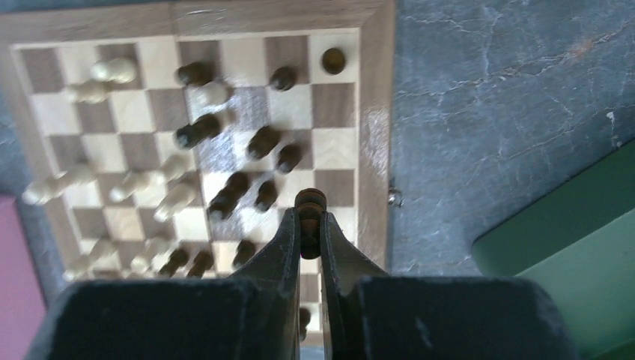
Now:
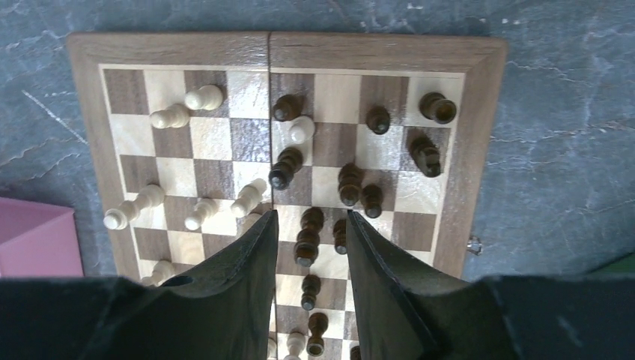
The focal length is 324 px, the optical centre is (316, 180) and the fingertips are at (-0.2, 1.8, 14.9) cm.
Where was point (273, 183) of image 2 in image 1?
[180, 143]
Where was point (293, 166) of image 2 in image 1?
[206, 130]
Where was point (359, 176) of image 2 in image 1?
[274, 137]
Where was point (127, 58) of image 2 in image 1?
[38, 37]
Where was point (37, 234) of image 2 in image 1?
out of view
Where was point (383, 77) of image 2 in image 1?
[284, 38]
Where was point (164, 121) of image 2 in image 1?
[76, 96]
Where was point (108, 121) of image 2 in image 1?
[28, 101]
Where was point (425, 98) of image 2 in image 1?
[325, 55]
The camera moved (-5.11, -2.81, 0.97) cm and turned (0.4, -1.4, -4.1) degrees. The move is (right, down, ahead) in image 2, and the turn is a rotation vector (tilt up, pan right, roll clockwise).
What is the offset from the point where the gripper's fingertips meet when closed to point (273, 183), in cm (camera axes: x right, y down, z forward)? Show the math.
Same point in image 1: (180, 143)
Lens distortion: small
Without the rotation = (180, 143) rotated by (-0.4, 1.4, 4.1) degrees = (192, 136)
Disparity in x = 192 - 273 = -81 px
Pixels from centre = 192 - 316 = -124 px
Depth = (focal length × move right - pixels from centre × move ahead) / disparity = (324 × (-5.11) - (-124) × 0.97) / (-81) = (-1655.64 - (-120.28)) / (-81) = -1535.36 / (-81) = 19.0 cm
Right of the camera = (x - centre x) × depth / focal length = (273 - 316) × 19.0 / 324 = -2.5 cm
Down from the camera = (y - centre y) × depth / focal length = (183 - 180) × 19.0 / 324 = 0.2 cm
From the fingertips = (right, down, depth) - fingertips = (-2.5, 0.2, 19.0) - (-0.2, 1.8, 14.9) = (-2.3, -1.6, 4.1) cm
If I closed now, would that point be between the fingertips? no
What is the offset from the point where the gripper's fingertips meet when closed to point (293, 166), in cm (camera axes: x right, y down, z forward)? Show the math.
Same point in image 1: (206, 130)
Lens distortion: small
Without the rotation = (206, 130) rotated by (-0.4, 1.4, 4.1) degrees = (219, 125)
Disparity in x = 219 - 293 = -74 px
Pixels from centre = 219 - 316 = -97 px
Depth = (focal length × move right - pixels from centre × move ahead) / disparity = (324 × (-5.11) - (-97) × 0.97) / (-74) = (-1655.64 - (-94.09)) / (-74) = -1561.55 / (-74) = 21.1 cm
Right of the camera = (x - centre x) × depth / focal length = (293 - 316) × 21.1 / 324 = -1.5 cm
Down from the camera = (y - centre y) × depth / focal length = (166 - 180) × 21.1 / 324 = -0.9 cm
From the fingertips = (right, down, depth) - fingertips = (-1.5, -0.9, 21.1) - (-0.2, 1.8, 14.9) = (-1.3, -2.7, 6.2) cm
If I closed now, would that point be between the fingertips? no
